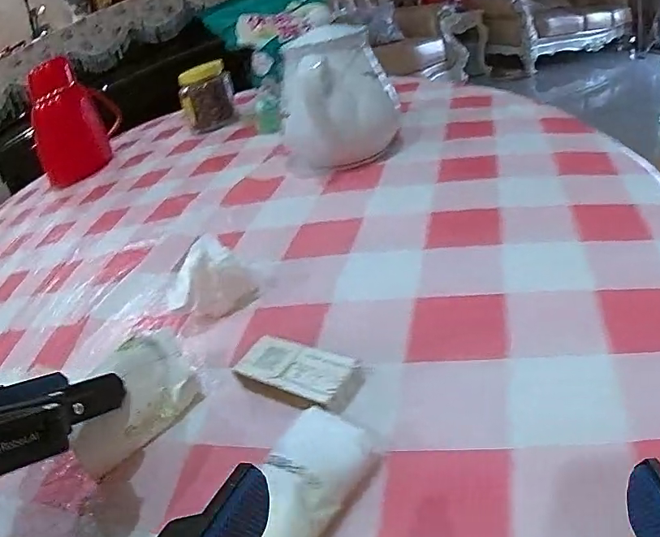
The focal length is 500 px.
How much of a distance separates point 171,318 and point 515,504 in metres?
0.281

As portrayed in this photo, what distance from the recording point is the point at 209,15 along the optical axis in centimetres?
63.5

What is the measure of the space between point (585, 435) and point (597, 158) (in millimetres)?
328

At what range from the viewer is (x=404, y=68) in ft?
8.993

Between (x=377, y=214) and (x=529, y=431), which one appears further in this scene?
(x=377, y=214)

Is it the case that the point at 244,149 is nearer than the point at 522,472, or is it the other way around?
the point at 522,472

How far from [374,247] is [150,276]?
0.207m

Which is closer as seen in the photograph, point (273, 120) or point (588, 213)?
point (588, 213)

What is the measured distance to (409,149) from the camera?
1.744 feet

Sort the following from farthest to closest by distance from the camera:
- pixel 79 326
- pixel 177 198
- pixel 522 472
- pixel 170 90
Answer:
pixel 170 90, pixel 177 198, pixel 79 326, pixel 522 472

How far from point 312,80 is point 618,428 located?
394mm

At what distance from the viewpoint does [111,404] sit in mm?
239

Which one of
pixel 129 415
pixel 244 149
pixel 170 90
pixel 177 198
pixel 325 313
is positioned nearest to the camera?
pixel 129 415

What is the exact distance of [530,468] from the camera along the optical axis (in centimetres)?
19.0

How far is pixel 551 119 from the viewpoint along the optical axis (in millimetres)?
531

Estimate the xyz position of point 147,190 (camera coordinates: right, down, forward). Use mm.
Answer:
(-254, -110, 651)

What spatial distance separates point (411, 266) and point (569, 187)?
16.8cm

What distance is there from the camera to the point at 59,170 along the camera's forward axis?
826 millimetres

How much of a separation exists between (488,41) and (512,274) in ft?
12.474

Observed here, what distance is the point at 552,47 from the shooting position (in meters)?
3.487

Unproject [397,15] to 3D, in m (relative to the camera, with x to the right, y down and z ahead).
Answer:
(0.349, -1.681, 2.994)

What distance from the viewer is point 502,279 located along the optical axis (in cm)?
30.4

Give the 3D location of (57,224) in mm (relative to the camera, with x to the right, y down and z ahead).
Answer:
(-417, -78, 676)
